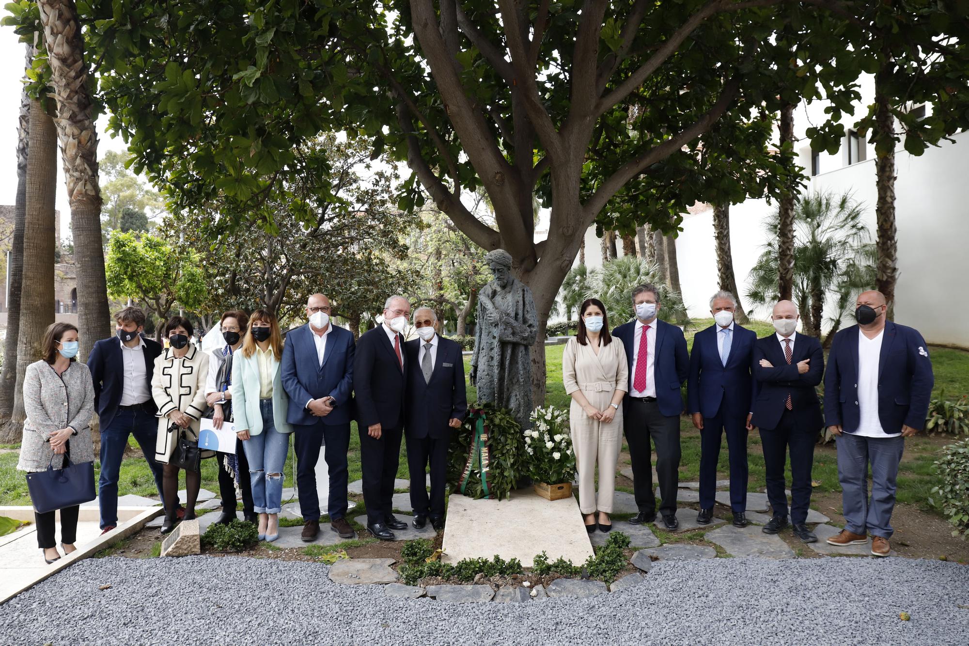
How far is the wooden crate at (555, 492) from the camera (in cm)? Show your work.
Endpoints: (535, 491), (571, 491)
Real size ~ 35.7 cm
Apparent size = 571 - 535 = 36 px
Focal length ~ 650 px
Depth = focal length * real size / apparent size = 650 * 35.7 / 36 = 644.6 cm
